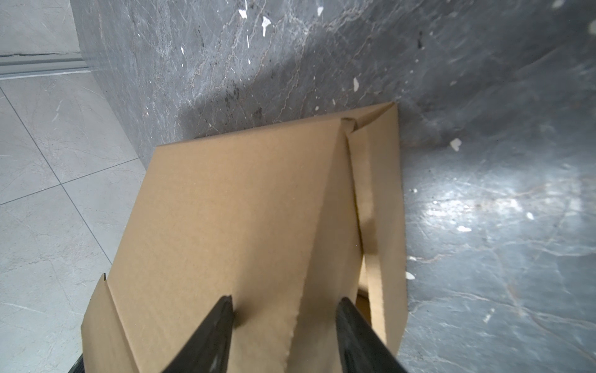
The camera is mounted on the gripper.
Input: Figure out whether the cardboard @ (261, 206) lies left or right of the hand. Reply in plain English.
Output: Relative to the end effector, the cardboard @ (261, 206) falls on the left.
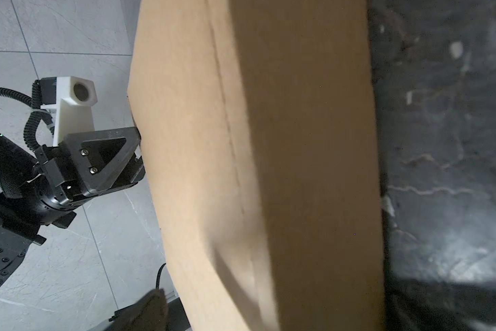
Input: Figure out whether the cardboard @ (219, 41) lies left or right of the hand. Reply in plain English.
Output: Relative to the end effector, the cardboard @ (219, 41) falls on the left.
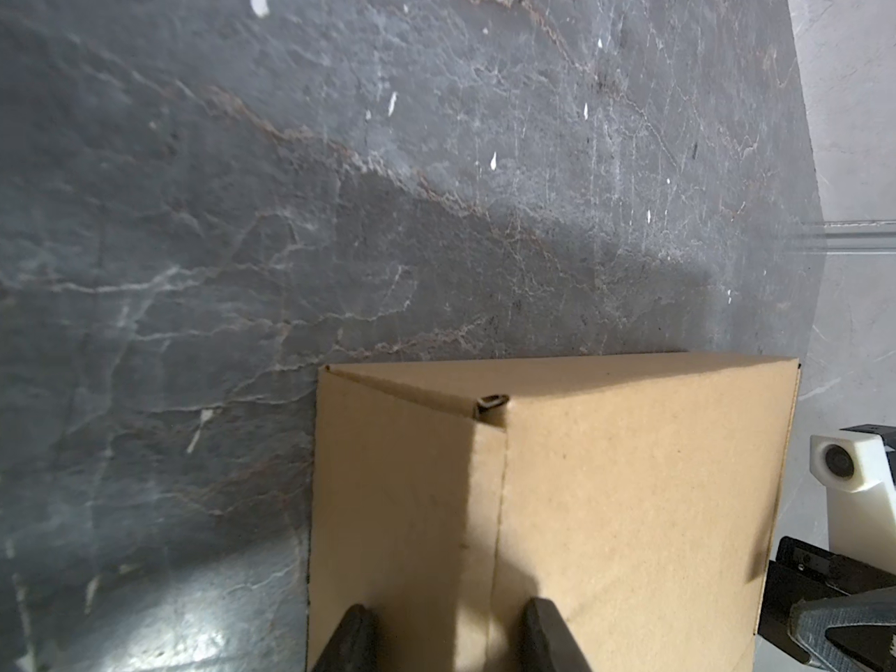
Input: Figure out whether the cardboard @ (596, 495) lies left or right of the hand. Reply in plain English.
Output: Relative to the end effector, the cardboard @ (596, 495) falls on the right.
